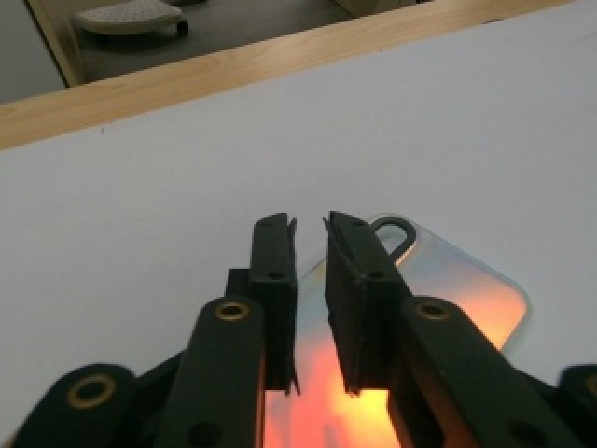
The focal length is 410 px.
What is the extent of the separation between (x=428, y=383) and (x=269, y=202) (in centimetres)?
15.6

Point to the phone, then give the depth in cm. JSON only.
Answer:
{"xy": [467, 288], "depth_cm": 17.8}

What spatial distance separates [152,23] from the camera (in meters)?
1.493

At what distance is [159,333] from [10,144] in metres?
0.210

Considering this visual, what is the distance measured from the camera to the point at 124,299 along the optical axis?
17.2 centimetres

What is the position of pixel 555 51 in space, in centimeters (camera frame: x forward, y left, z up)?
(30.6, -18.5, 12.5)

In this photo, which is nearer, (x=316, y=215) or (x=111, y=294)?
(x=111, y=294)

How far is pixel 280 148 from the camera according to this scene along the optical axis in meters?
0.237

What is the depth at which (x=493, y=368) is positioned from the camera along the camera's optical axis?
60 mm

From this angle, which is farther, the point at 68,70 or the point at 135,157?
the point at 68,70

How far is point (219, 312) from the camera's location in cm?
7.1

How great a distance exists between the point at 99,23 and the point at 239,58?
4.782ft

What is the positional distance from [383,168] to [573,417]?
177 mm

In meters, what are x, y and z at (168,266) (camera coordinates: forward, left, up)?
(0.184, 0.060, -0.019)

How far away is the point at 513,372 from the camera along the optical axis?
5.9 centimetres

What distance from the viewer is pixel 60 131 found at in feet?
0.920

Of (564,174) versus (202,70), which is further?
(202,70)

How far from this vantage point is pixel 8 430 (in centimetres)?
13.7
